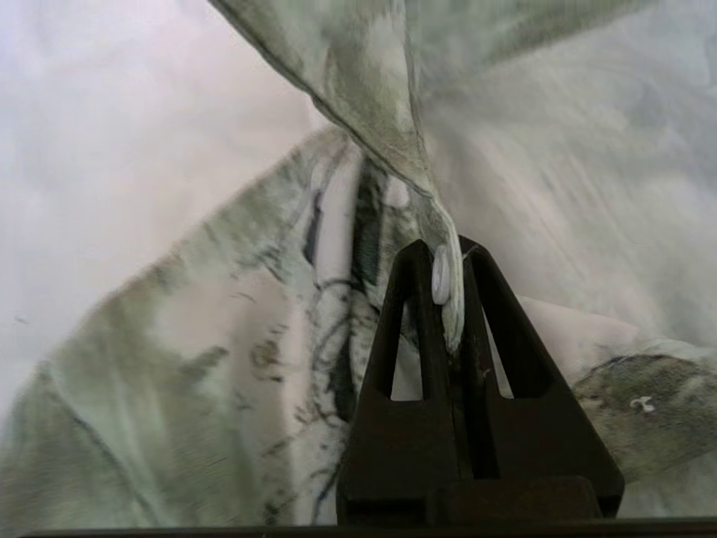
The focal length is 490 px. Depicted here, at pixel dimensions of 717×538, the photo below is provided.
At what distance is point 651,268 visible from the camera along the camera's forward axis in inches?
5.38

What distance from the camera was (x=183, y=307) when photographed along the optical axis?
161mm

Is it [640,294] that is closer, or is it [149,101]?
[640,294]

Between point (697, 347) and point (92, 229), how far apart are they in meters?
0.208

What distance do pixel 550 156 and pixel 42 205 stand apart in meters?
0.194

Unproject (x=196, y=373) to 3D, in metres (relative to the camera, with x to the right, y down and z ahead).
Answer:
(-0.049, 0.032, 0.152)

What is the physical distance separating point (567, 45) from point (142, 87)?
0.169 meters

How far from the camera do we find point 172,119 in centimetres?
20.2

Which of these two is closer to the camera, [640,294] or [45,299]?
[640,294]

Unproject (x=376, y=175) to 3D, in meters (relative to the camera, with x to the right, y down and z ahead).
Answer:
(0.006, -0.030, 0.157)

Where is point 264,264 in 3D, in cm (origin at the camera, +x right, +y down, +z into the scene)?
(-3.1, -0.2, 16.5)

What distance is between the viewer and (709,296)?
0.131m

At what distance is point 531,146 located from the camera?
0.156 metres

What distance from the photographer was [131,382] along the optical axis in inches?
5.94

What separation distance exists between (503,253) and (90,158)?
0.169m

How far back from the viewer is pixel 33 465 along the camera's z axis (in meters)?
0.147

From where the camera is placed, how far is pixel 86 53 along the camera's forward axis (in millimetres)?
222

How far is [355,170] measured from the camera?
0.159m

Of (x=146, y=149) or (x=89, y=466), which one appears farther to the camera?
(x=146, y=149)

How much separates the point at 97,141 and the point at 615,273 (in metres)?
0.203

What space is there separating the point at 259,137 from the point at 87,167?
74 millimetres
